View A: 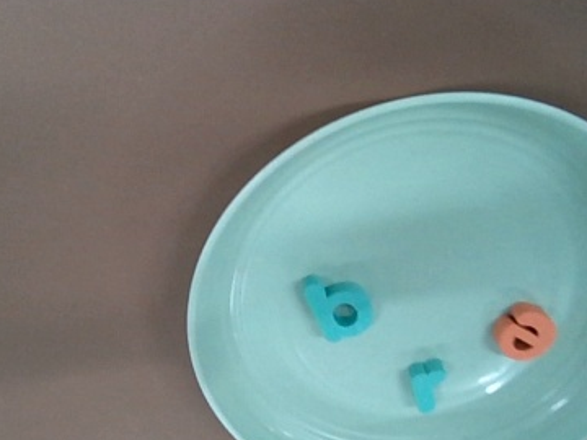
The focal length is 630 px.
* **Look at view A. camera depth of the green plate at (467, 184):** 10.1 inches
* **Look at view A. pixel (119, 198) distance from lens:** 10.3 inches
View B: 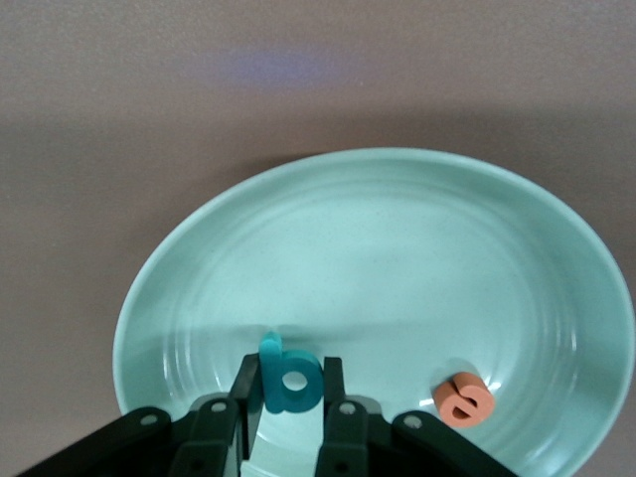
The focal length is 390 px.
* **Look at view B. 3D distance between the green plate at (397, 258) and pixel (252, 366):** 2.8 inches
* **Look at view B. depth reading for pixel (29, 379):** 7.2 inches
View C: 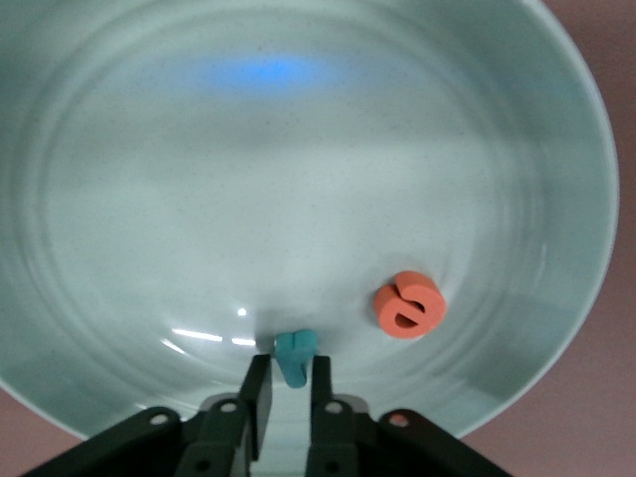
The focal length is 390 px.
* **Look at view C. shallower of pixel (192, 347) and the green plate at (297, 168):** The green plate at (297, 168)
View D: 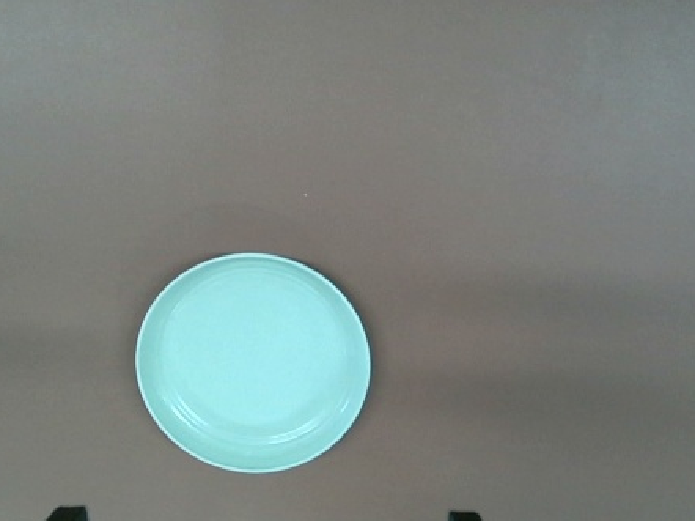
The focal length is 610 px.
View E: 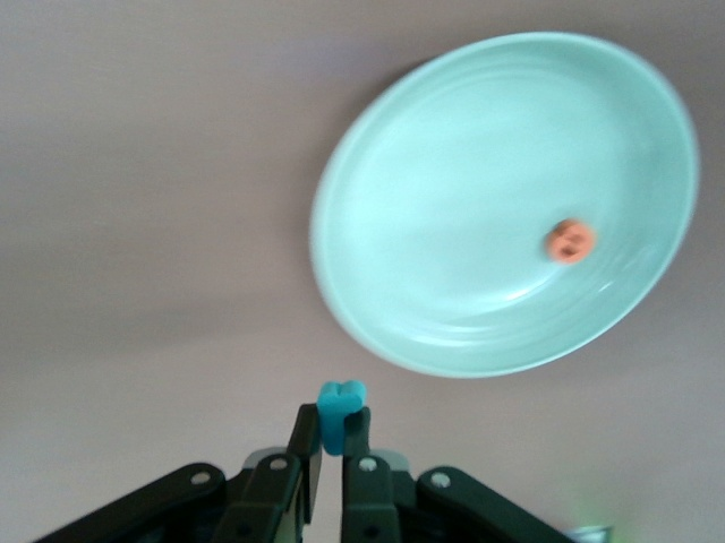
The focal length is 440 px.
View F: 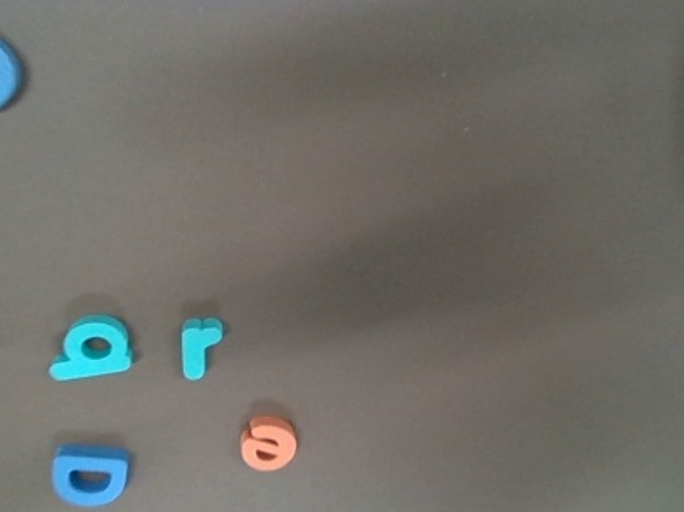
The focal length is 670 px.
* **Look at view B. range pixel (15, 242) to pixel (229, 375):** 4.1 inches
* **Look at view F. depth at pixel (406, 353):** 12.0 inches
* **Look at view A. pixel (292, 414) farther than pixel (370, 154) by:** 1.9 inches
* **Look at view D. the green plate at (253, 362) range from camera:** 20.8 inches
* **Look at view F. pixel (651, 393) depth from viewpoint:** 13.5 inches
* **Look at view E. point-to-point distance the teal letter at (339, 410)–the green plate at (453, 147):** 5.8 inches
